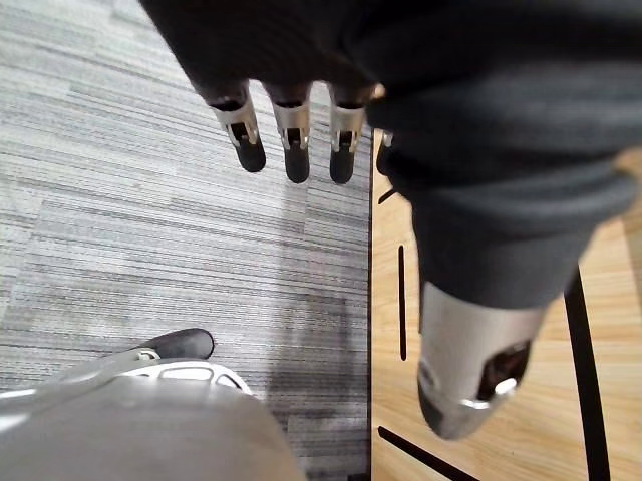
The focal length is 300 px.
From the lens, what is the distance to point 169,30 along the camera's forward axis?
70 mm

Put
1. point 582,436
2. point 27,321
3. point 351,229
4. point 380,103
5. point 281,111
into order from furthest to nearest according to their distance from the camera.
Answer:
1. point 351,229
2. point 27,321
3. point 582,436
4. point 281,111
5. point 380,103

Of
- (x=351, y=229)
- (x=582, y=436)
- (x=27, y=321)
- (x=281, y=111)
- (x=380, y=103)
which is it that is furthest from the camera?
(x=351, y=229)

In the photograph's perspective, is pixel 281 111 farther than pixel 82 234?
No

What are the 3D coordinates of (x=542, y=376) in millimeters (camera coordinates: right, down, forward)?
(193, 115, 275)

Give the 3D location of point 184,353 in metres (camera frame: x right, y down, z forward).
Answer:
(-0.247, 0.177, 0.518)

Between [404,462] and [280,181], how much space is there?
583mm

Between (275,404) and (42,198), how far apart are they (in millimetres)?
544

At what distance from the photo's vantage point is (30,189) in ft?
1.698

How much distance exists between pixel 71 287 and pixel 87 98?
0.366m

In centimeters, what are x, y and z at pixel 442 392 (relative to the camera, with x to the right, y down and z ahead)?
(3.1, 3.9, 8.2)

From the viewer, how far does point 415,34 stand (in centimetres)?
4.7

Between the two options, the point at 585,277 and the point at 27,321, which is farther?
the point at 27,321

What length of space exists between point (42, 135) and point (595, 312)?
82.9 centimetres

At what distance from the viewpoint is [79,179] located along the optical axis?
0.543 meters

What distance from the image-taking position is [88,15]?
0.632 m

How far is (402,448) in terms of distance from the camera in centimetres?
51.3

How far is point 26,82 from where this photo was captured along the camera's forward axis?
55.7 centimetres

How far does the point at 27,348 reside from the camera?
1.505 feet

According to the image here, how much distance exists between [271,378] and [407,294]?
0.303 m

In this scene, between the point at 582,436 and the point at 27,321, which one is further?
the point at 27,321

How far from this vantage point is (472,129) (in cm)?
4.8

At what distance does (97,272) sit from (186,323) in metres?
0.169
